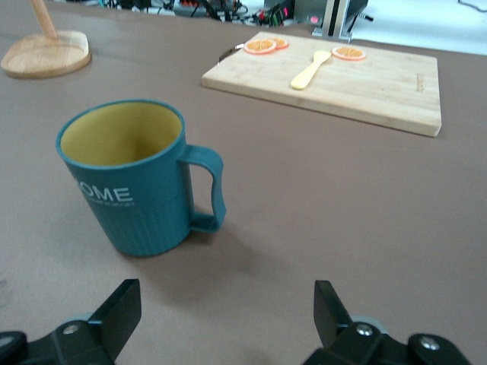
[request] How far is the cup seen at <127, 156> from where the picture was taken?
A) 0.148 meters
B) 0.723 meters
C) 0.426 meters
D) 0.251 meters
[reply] D)
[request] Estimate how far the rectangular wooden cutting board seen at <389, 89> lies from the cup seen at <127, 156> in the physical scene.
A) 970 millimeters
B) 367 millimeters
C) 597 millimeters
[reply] B)
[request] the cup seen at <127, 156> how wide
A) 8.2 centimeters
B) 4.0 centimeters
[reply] A)
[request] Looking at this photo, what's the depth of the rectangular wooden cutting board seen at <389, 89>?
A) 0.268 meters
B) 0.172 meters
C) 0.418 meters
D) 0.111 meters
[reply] C)
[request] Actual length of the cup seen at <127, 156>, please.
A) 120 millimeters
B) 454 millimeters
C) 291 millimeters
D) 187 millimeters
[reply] A)
